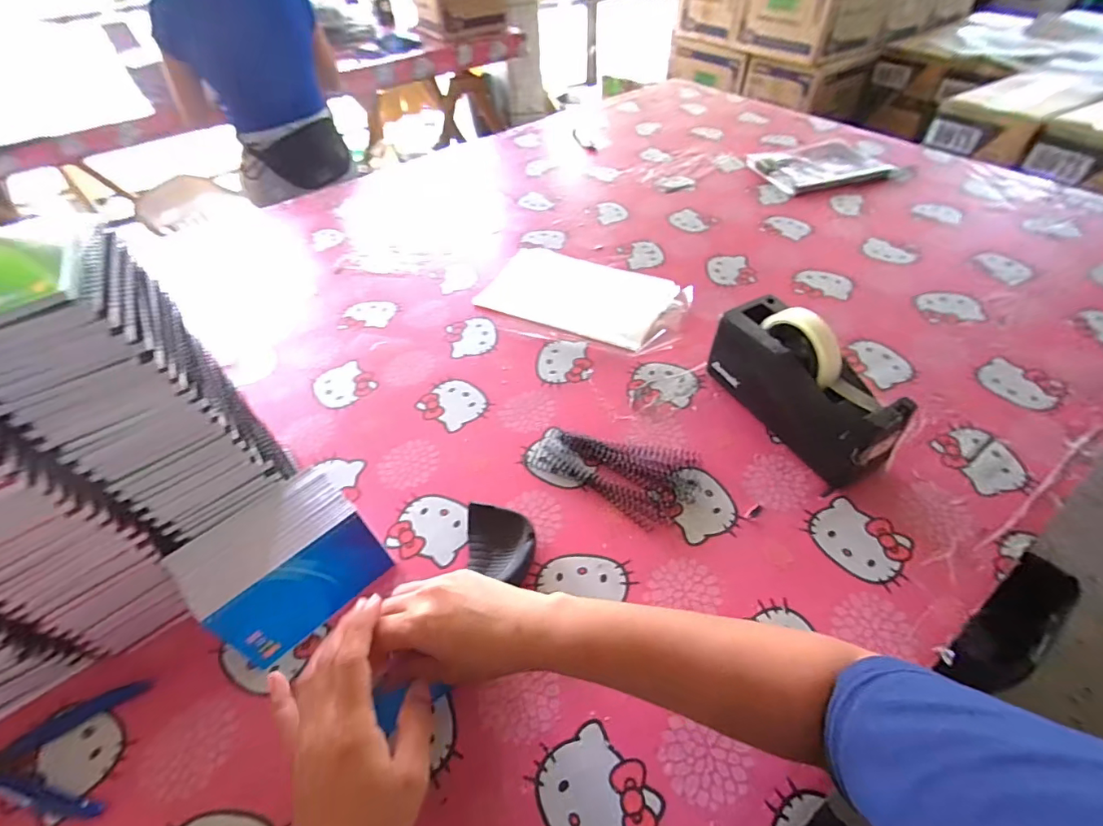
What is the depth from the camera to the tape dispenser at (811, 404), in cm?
50.8
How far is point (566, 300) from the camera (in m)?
0.702
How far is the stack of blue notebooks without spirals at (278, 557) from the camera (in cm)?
42.3
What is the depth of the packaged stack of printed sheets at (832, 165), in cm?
95.9
